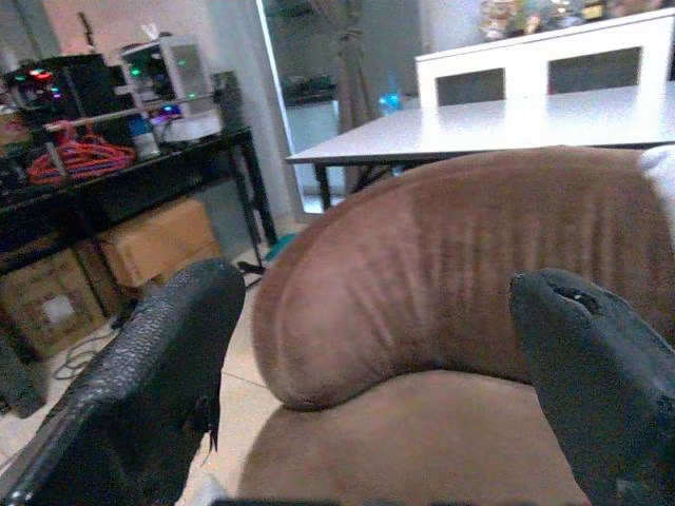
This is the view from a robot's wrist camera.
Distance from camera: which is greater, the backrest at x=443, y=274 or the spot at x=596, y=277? The backrest at x=443, y=274.
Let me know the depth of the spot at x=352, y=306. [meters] About 0.739 m.
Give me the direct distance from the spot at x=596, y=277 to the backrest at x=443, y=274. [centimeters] About 22.8 cm.
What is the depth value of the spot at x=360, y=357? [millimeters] About 755 mm.
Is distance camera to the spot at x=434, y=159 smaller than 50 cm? No.
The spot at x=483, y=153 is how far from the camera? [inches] About 31.1 in.
